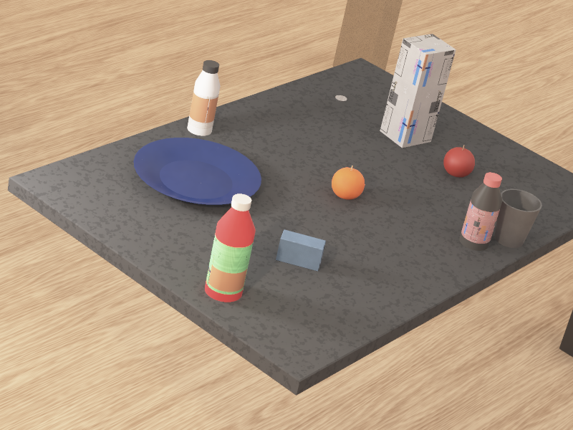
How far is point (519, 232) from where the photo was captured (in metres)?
2.713

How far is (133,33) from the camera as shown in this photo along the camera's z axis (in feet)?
17.143

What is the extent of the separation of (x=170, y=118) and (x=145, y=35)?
1.913ft

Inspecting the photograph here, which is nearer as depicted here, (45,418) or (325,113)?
(325,113)

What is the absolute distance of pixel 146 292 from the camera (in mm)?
3929

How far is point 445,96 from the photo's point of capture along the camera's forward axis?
5.267 m

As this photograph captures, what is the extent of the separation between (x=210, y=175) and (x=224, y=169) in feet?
0.123

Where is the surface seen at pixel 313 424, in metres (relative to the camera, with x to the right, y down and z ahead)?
(0.064, 0.497, 3.599)

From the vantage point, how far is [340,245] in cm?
263.2

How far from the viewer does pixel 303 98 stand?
3085 mm

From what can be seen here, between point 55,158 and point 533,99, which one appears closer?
point 55,158

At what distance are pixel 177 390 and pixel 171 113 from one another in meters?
1.387

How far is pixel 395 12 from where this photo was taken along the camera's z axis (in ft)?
16.884

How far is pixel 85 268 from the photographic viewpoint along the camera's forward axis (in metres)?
3.971

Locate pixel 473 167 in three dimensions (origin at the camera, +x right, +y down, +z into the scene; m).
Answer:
(0.357, -0.091, 2.904)

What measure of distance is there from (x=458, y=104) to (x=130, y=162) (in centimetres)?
265.8
